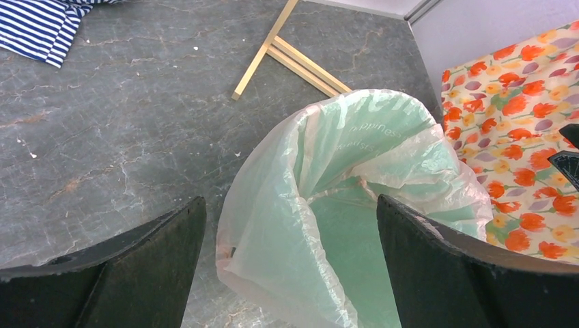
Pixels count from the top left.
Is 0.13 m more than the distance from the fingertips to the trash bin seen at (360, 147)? no
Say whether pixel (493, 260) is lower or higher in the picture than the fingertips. lower
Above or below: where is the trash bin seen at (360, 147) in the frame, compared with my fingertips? above
